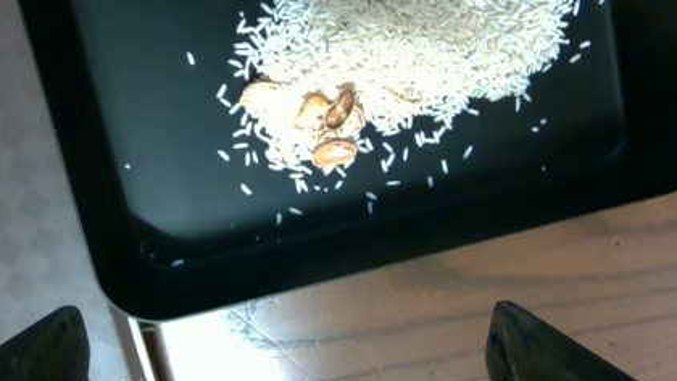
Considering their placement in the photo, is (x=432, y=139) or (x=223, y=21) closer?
(x=223, y=21)

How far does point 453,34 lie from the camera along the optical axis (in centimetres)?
25.1

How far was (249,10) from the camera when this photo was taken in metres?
0.232

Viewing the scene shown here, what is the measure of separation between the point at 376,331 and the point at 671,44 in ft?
0.636

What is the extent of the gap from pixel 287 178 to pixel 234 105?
4.3 cm

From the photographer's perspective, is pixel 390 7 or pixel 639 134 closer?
pixel 390 7

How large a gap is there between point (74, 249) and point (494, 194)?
0.673ft

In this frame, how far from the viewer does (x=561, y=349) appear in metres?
0.079

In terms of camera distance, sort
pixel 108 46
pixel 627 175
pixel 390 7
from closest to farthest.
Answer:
pixel 108 46 → pixel 390 7 → pixel 627 175

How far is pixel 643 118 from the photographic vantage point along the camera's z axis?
275 millimetres

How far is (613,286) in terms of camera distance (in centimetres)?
29.9

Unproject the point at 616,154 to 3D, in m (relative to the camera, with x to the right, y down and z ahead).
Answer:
(0.140, -0.019, 0.282)

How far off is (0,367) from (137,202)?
179 mm

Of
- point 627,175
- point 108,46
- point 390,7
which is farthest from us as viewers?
point 627,175

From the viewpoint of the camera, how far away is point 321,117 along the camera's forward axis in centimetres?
24.5

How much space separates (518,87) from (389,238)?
0.320 ft

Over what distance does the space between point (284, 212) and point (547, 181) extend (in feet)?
0.437

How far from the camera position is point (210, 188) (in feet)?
0.798

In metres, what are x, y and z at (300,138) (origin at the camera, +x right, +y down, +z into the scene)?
(-0.018, -0.025, 0.246)

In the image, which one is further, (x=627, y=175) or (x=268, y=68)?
(x=627, y=175)

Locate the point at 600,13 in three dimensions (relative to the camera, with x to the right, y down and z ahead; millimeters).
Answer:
(128, -87, 268)

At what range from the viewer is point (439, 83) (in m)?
0.254

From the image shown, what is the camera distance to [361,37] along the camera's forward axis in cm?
24.2
